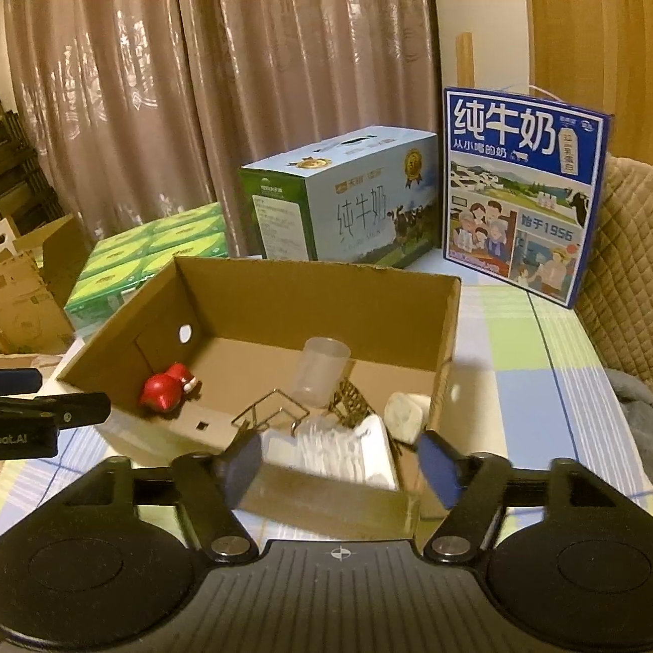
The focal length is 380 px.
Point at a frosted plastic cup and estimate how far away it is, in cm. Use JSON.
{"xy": [322, 361], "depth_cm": 41.3}
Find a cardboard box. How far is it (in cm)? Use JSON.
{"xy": [356, 196], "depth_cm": 42.9}
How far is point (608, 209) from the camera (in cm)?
46.4
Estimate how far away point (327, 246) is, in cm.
43.1
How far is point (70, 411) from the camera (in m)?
0.169
